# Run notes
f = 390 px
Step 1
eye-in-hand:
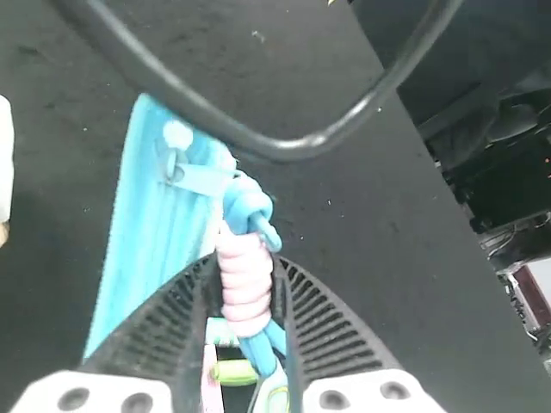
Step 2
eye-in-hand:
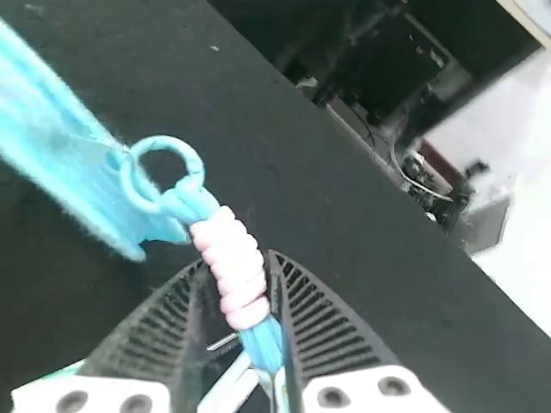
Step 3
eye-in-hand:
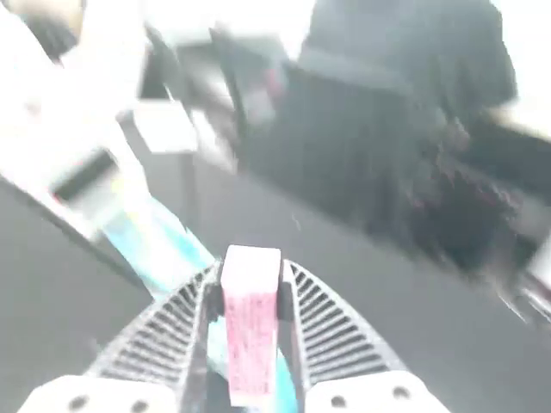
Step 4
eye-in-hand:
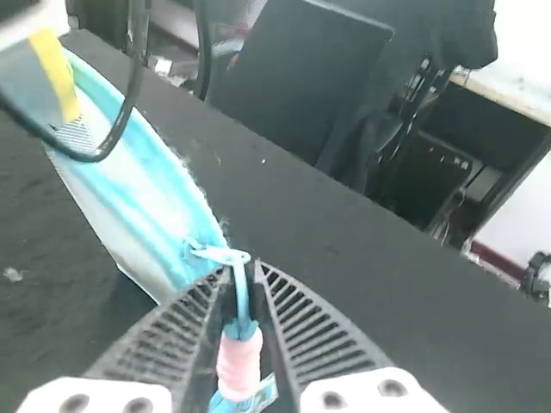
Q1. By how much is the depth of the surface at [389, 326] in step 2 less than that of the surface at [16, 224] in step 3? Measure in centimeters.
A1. 12.9cm

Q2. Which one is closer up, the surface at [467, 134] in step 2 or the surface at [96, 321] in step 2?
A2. The surface at [96, 321] in step 2

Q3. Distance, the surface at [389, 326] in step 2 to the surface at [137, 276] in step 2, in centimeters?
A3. 24.9cm

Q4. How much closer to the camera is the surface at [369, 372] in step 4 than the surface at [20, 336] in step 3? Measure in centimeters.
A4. 29.8cm

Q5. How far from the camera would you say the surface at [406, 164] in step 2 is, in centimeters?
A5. 152.7cm

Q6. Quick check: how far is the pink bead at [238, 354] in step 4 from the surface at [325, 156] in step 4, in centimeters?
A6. 69.3cm

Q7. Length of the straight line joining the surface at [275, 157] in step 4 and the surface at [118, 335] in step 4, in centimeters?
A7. 31.2cm

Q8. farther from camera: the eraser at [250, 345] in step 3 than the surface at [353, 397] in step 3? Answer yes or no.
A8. Yes

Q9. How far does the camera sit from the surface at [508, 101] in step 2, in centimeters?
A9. 132.7cm

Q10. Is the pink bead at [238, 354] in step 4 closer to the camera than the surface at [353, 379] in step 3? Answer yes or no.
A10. No

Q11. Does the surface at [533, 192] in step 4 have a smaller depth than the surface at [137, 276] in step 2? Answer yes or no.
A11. No

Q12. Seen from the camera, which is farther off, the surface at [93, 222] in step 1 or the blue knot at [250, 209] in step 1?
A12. The surface at [93, 222] in step 1

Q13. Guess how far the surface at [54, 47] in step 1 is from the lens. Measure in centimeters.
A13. 34.4cm

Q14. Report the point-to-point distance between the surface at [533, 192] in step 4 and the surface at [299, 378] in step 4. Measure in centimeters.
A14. 154.3cm

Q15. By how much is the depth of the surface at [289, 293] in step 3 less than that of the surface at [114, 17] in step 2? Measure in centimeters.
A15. 30.8cm

